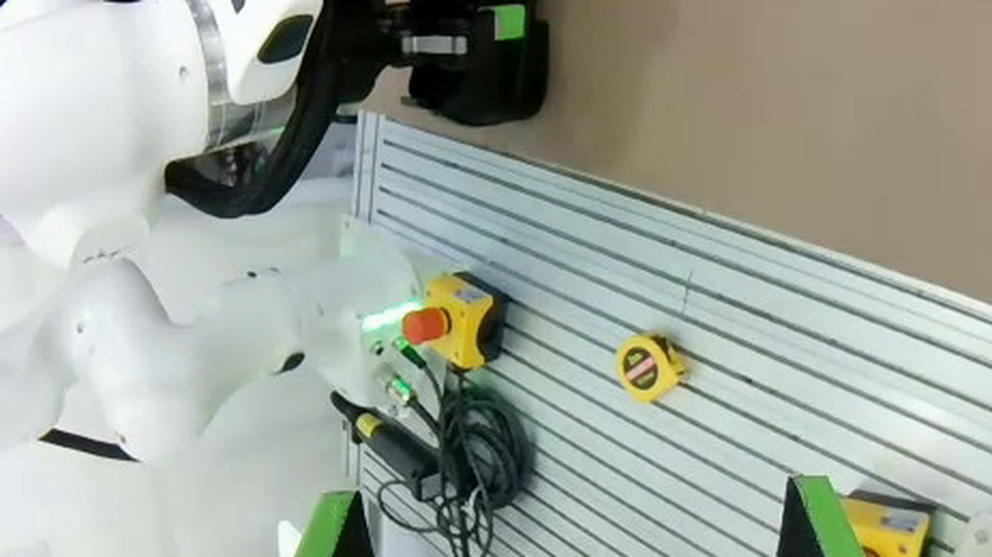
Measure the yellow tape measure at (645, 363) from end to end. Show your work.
Actual size ~ 5.8 cm
Edges: (627, 341), (668, 391)
Apparent size = sqrt((668 - 627)**2 + (391 - 341)**2) = 65 px
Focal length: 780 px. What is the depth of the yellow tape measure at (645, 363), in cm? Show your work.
Depth = focal length * actual size / apparent size = 780 * 5.8 / 65 = 69.6 cm
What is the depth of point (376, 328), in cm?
86.0
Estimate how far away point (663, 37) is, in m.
0.481
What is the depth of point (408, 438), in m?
0.961
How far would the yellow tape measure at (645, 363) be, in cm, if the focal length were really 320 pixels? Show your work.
Depth = focal length * actual size / apparent size = 320 * 5.8 / 65 = 28.6 cm
